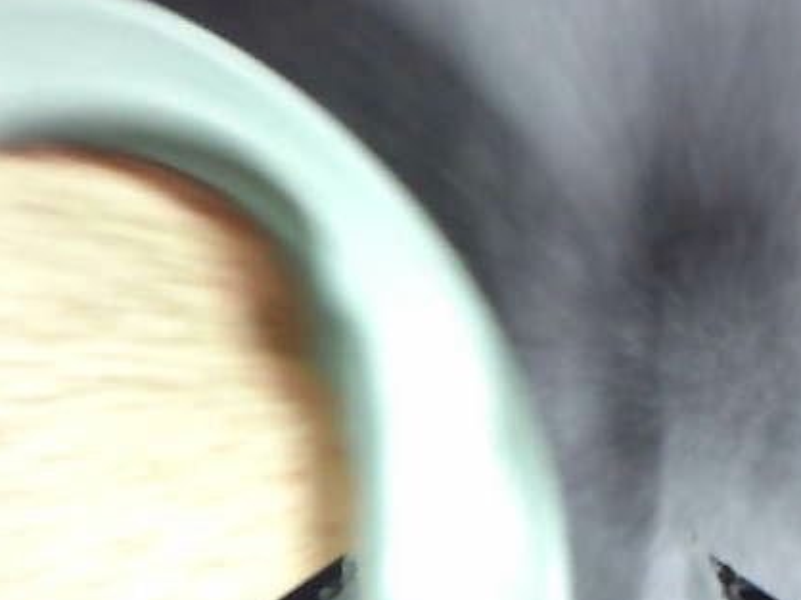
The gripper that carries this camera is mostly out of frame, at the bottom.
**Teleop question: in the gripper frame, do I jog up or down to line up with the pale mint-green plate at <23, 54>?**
up

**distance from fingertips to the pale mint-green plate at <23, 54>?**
approx. 0.135 m

